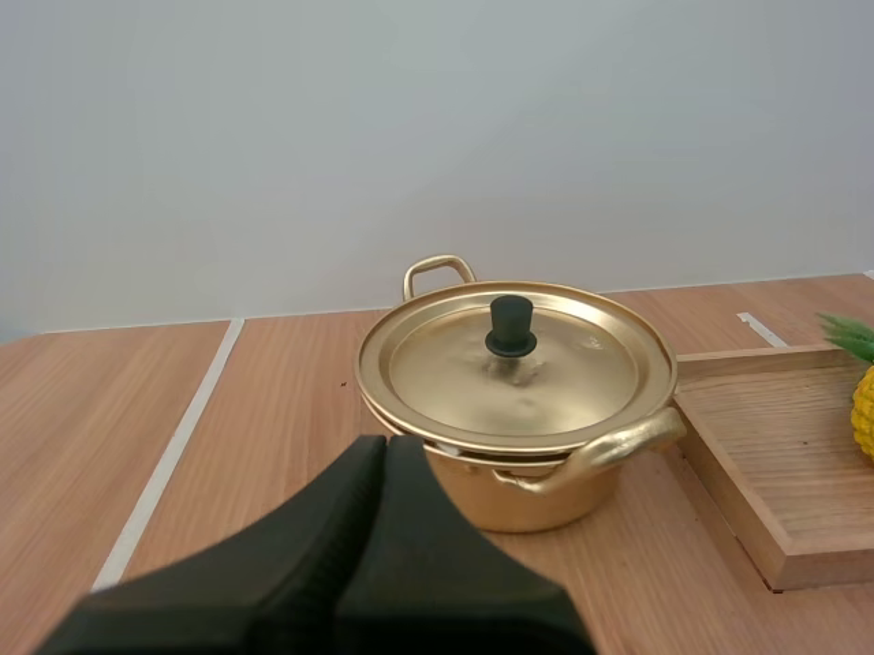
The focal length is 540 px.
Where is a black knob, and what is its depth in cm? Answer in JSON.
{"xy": [511, 340], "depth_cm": 28.1}
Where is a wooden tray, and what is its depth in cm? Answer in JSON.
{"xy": [769, 444], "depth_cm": 31.1}
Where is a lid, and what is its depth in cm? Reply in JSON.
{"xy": [481, 367], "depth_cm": 27.7}
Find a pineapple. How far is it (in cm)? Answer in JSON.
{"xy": [848, 333], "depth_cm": 34.5}
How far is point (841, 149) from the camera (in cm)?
45.9
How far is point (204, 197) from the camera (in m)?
0.436
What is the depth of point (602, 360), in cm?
28.6
